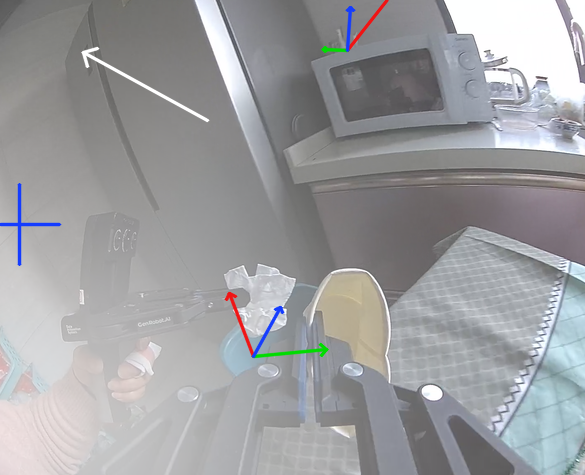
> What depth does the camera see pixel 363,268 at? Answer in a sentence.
By my estimate, pixel 363,268 is 64.5 centimetres from the camera.
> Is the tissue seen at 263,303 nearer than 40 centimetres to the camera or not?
Yep.
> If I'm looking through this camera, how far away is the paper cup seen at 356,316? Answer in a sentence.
The paper cup seen at 356,316 lies at roughly 13.2 centimetres from the camera.
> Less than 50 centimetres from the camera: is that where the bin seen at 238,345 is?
Yep.
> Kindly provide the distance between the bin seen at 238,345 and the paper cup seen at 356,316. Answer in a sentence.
Taking depth into account, the bin seen at 238,345 and the paper cup seen at 356,316 are 28.6 centimetres apart.
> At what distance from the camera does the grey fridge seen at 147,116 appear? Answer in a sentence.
The picture puts the grey fridge seen at 147,116 at a depth of 56.7 centimetres.
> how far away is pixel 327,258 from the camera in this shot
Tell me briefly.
In camera coordinates, pixel 327,258 has a depth of 73.3 centimetres.
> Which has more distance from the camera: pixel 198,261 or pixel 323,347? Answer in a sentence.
Of pixel 323,347 and pixel 198,261, the one with the larger depth is pixel 198,261.
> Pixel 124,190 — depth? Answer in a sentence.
The estimated depth of pixel 124,190 from the camera is 84.4 centimetres.
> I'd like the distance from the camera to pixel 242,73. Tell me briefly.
The z-distance from the camera to pixel 242,73 is 46.0 centimetres.
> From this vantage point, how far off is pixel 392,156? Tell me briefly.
Pixel 392,156 has a depth from the camera of 44.7 centimetres.
